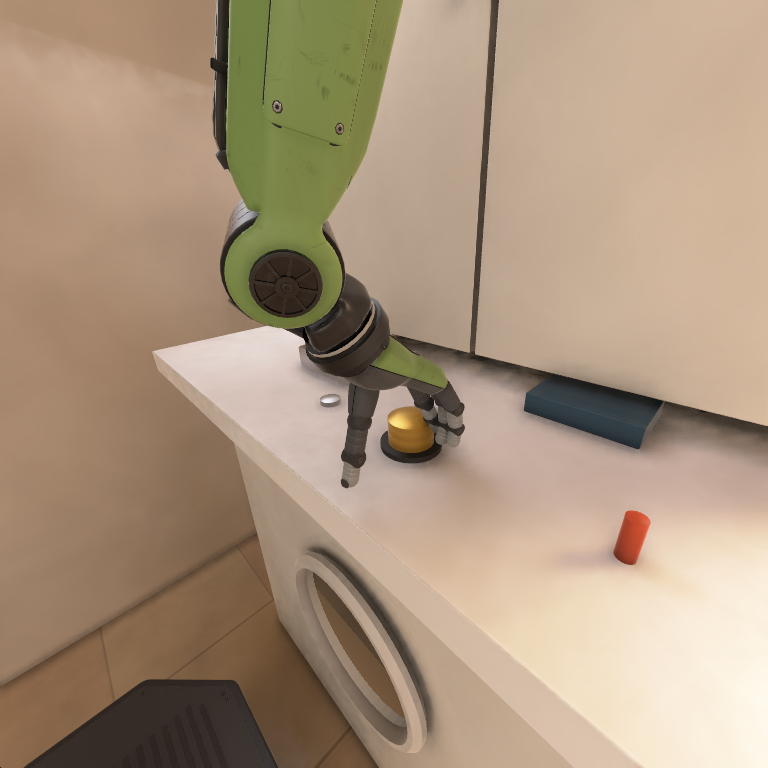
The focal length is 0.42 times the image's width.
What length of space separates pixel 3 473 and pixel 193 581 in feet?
2.249

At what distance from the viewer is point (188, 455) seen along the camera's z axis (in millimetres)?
1185

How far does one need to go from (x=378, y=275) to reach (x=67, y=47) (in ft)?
2.799

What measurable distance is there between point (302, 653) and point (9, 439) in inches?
38.15

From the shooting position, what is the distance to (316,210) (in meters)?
0.170

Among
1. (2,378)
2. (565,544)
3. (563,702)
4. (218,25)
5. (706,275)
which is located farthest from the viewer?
(2,378)

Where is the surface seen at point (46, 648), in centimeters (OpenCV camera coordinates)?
(-101.1, 79.3, 104.8)

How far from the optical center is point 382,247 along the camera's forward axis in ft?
2.246

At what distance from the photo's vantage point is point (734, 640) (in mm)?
221

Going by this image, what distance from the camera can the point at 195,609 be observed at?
3.865ft

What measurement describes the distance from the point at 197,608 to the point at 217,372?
3.184 feet

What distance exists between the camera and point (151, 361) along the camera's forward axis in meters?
1.035

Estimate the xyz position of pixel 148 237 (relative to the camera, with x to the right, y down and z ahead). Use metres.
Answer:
(-0.640, -0.398, 0.951)

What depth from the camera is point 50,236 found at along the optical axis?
0.823 m

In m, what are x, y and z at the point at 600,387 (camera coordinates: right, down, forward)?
(0.303, 0.005, 0.490)

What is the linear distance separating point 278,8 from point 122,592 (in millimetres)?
1558

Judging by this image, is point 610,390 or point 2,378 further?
point 2,378

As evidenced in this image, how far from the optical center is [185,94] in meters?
0.923

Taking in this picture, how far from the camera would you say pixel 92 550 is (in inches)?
41.82

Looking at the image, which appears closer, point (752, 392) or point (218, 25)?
point (218, 25)

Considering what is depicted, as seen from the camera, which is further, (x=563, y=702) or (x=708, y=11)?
(x=708, y=11)

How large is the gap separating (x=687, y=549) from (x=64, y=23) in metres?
1.384

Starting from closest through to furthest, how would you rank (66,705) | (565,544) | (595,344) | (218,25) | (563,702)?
(218,25) < (563,702) < (565,544) < (595,344) < (66,705)
